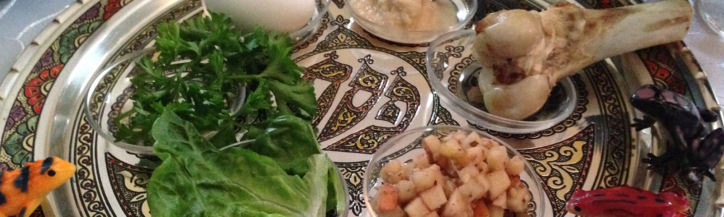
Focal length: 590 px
### What does the glass bowl at column 469, row 97 measure lengthwise?
1. 84 mm 2. 45 mm 3. 157 mm
1

### Find the distance between the glass bowl at column 469, row 97 and the camera.
1. 329 mm 2. 509 mm
1

### Guess how far the green leafy vegetable at column 215, row 79 is from the lens.
1. 151 mm 2. 538 mm 3. 1017 mm 4. 285 mm
4

### Exceeds 200 mm in width: the green leafy vegetable at column 215, row 79?
1. Yes 2. No
2

